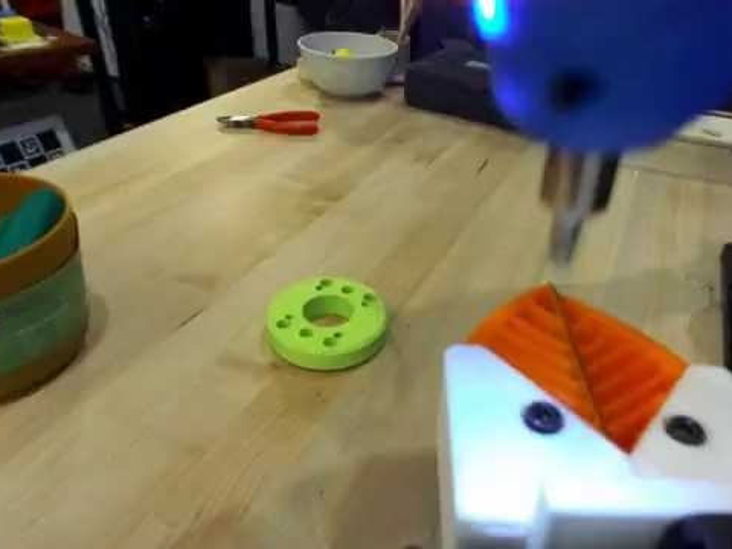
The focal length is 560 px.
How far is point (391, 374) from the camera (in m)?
0.390
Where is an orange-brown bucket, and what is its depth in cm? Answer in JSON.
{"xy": [11, 305], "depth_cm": 31.3}
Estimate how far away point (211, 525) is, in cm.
29.1
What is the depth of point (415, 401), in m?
0.370
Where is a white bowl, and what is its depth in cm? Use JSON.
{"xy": [349, 77], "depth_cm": 81.7}
